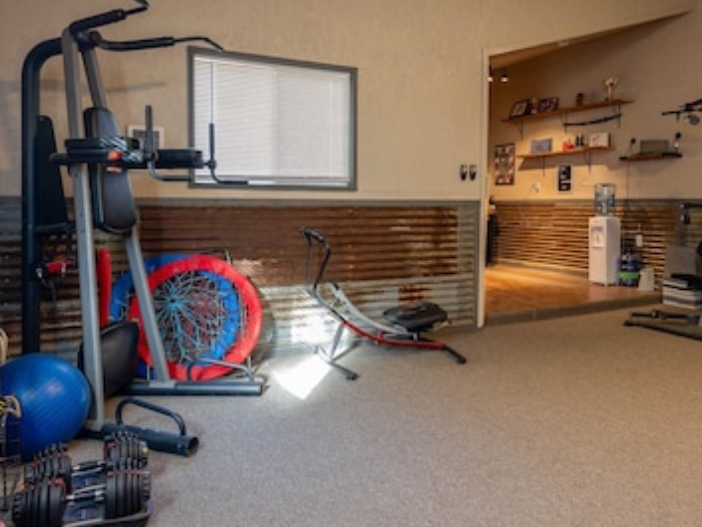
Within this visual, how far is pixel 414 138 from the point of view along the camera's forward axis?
4.79 metres

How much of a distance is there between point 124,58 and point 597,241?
5.69 metres

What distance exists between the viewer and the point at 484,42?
4858 millimetres

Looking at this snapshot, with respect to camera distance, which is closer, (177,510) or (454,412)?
(177,510)

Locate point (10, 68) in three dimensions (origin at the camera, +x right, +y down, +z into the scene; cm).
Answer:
(-219, -128, 383)

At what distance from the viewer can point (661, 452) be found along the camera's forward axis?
264cm

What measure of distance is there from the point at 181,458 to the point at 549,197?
265 inches

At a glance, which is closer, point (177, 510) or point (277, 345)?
point (177, 510)

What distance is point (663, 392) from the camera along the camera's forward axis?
135 inches

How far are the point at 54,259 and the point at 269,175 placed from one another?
155 centimetres

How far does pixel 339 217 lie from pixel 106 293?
1.76 m

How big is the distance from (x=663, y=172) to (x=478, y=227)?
309 cm

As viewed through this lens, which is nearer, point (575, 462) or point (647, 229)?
point (575, 462)

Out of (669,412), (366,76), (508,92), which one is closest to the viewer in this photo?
(669,412)

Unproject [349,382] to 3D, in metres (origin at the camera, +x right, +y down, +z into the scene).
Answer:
(0.00, 0.76, 3.81)

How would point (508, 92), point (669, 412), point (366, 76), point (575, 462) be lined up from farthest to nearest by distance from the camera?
point (508, 92), point (366, 76), point (669, 412), point (575, 462)

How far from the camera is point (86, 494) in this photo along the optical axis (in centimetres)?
223

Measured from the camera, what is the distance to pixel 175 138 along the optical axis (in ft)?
13.7

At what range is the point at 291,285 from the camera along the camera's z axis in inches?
177

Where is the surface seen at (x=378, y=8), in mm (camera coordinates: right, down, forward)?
(238, -2090, 4543)

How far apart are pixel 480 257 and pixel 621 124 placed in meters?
3.42

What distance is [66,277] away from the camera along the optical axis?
156 inches

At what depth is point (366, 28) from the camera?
4537mm
